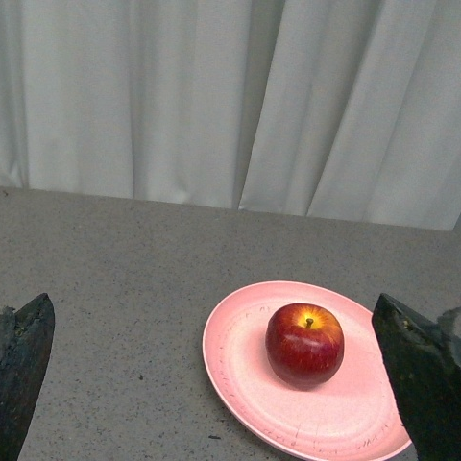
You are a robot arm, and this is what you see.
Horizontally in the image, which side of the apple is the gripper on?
left
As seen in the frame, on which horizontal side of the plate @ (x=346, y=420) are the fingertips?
left
